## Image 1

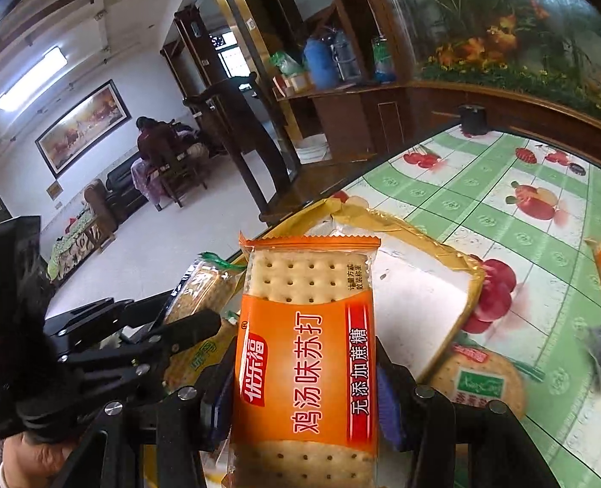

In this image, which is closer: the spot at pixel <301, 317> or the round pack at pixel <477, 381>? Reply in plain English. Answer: Between the round pack at pixel <477, 381> and the spot at pixel <301, 317>, the nearer to the camera turns out to be the spot at pixel <301, 317>.
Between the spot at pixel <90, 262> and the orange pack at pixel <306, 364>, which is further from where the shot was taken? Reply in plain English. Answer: Of the orange pack at pixel <306, 364> and the spot at pixel <90, 262>, the camera is farther from the spot at pixel <90, 262>.
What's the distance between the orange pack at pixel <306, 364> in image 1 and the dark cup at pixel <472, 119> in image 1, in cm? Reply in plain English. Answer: The orange pack at pixel <306, 364> in image 1 and the dark cup at pixel <472, 119> in image 1 are 54.4 cm apart.
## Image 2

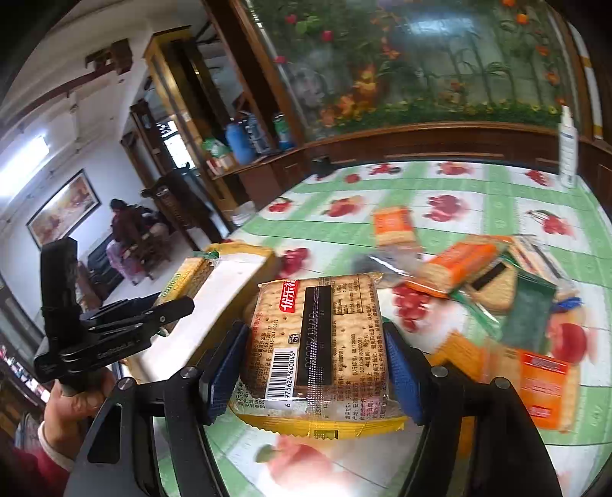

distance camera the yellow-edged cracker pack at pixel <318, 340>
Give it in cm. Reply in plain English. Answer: The estimated depth of the yellow-edged cracker pack at pixel <318, 340> from the camera is 10.9 cm.
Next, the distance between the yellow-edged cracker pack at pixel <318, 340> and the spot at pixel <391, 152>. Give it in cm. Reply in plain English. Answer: The distance separating the yellow-edged cracker pack at pixel <318, 340> and the spot at pixel <391, 152> is roughly 131.0 cm.
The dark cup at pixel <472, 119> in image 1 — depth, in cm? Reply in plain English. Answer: The dark cup at pixel <472, 119> in image 1 lies at roughly 39.6 cm from the camera.
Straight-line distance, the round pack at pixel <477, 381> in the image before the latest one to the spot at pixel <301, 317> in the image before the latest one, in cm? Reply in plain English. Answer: The estimated distance from the spot at pixel <301, 317> in the image before the latest one to the round pack at pixel <477, 381> in the image before the latest one is 12.7 cm.
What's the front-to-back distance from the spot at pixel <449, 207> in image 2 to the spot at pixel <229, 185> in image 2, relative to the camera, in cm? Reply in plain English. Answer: The difference in camera distance, the spot at pixel <229, 185> in image 2 minus the spot at pixel <449, 207> in image 2, is 175.5 cm.
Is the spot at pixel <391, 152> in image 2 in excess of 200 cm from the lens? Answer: no
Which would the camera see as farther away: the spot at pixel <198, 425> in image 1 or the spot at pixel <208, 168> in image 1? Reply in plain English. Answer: Comparing how far the spot at pixel <198, 425> in image 1 and the spot at pixel <208, 168> in image 1 are from the camera, the farther is the spot at pixel <208, 168> in image 1.
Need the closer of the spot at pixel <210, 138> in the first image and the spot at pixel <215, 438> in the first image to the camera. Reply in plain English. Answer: Out of the spot at pixel <210, 138> in the first image and the spot at pixel <215, 438> in the first image, closest to the camera is the spot at pixel <215, 438> in the first image.
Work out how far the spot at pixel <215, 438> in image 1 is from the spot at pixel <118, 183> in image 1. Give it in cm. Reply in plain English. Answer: The straight-line distance between the spot at pixel <215, 438> in image 1 and the spot at pixel <118, 183> in image 1 is 461.0 cm.
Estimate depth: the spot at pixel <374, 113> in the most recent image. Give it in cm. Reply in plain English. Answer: The distance between the lens and the spot at pixel <374, 113> in the most recent image is 109.4 cm.
